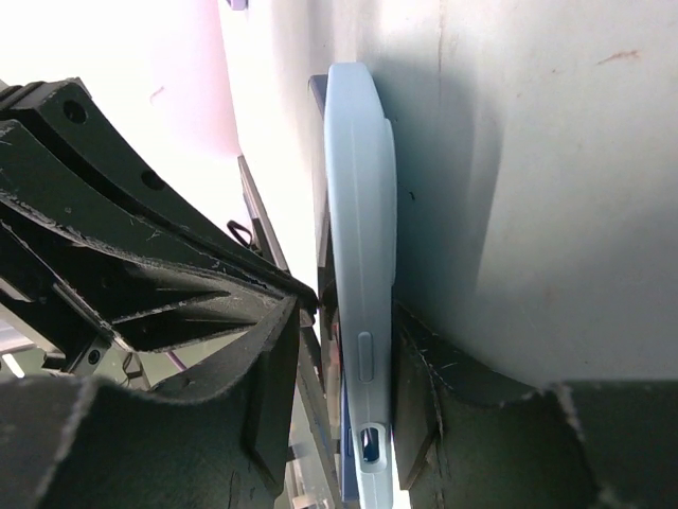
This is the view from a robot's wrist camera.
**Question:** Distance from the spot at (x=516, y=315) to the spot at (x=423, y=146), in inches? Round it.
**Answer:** Looks like 2 in.

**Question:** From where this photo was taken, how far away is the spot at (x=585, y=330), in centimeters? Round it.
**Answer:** The depth is 7 cm.

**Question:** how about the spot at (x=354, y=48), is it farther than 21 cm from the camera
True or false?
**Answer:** false

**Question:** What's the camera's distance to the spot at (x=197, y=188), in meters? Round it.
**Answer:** Around 0.76 m.

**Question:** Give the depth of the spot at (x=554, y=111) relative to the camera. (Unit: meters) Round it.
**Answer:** 0.06 m or so.

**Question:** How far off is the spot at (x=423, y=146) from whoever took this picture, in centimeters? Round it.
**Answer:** Estimated at 11 cm.

